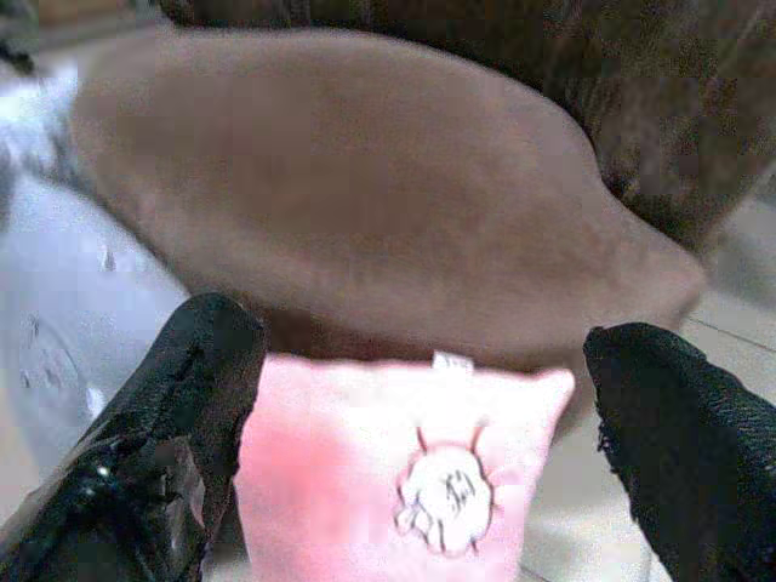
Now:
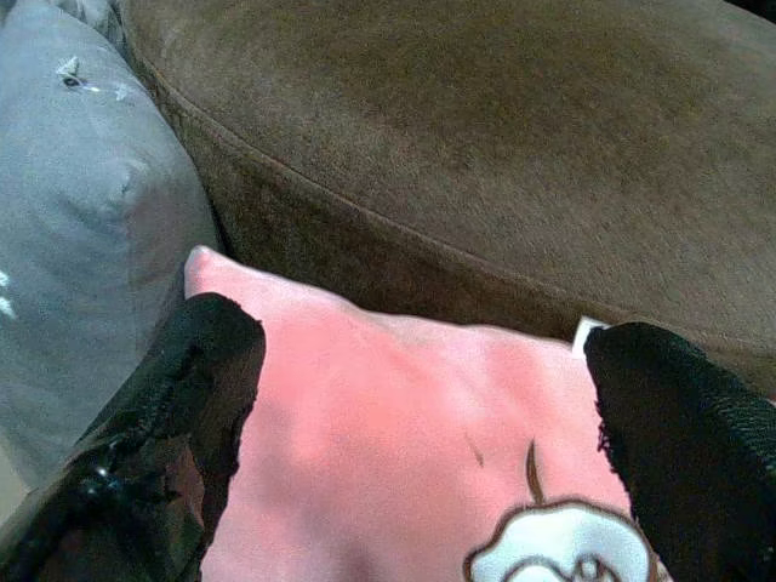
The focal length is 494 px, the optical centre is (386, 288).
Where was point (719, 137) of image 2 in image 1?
[496, 233]
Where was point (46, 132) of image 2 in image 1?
[114, 309]
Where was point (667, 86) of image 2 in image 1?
[467, 202]
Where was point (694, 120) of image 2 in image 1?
[482, 224]
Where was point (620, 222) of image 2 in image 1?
[448, 297]
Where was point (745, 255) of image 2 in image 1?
[512, 302]
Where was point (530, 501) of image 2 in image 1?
[423, 451]
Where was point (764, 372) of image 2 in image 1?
[532, 358]
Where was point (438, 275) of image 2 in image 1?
[358, 341]
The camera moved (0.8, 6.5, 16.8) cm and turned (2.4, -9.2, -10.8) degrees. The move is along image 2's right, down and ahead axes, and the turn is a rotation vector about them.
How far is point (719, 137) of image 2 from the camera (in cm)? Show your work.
Match in image 1: (496, 233)
Lens distortion: small
With the camera's turn undone = (496, 233) rotated by (-2.4, 9.2, 10.8) degrees = (589, 282)
Parallax in y = 282 − 137 = 145 px
Pixels from centre = 282 − 288 = -6 px
Depth = (focal length × move down − pixels from centre × move ahead) / parallax = (494 × 6.5 − (-6) × 16.8) / 145 = (3211 − (-100.8)) / 145 = 3311.8 / 145 = 22.8 cm
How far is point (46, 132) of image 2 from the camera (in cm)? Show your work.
Match in image 1: (114, 309)
Lens distortion: small
With the camera's turn undone = (114, 309) rotated by (-2.4, 9.2, 10.8) degrees = (208, 287)
Parallax in x = 208 − 46 = 162 px
Pixels from centre = 208 − 386 = -178 px
Depth = (focal length × move right − pixels from centre × move ahead) / parallax = (494 × 0.8 − (-178) × 16.8) / 162 = (395.2 − (-2990.4)) / 162 = 3385.6 / 162 = 20.9 cm
